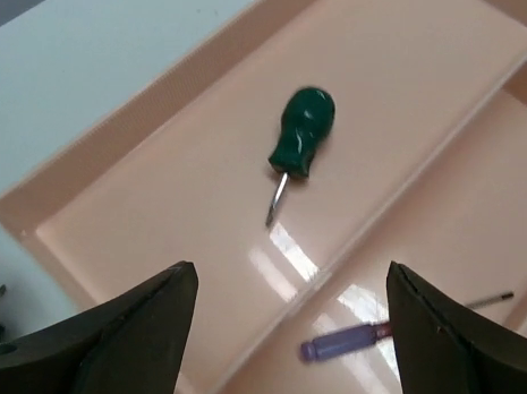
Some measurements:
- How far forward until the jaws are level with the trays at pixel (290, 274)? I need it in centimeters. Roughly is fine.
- 7 centimeters
